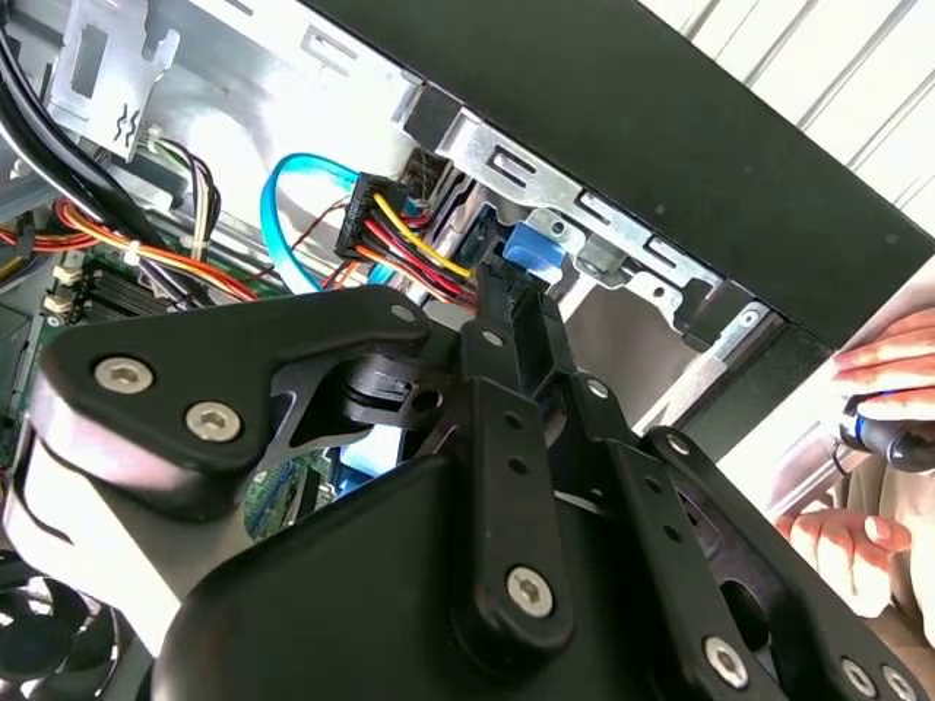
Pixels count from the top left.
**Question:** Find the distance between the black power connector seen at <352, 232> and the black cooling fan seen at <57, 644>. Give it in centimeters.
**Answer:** 32.7 centimetres

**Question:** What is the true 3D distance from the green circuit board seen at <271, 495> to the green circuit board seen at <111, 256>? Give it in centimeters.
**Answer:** 18.0 centimetres

